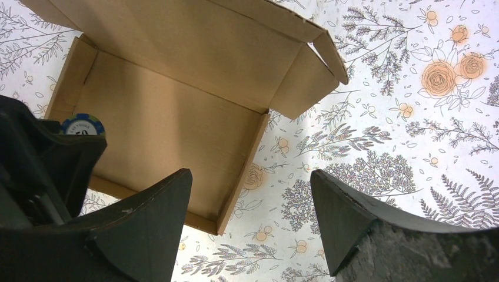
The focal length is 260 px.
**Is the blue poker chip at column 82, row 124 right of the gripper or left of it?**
left

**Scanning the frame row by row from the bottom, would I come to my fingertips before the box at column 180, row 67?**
yes

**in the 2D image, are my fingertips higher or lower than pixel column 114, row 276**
higher

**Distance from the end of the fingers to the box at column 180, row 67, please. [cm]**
about 13.2 cm

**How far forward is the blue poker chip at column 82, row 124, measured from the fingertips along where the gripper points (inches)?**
about 2.9 in

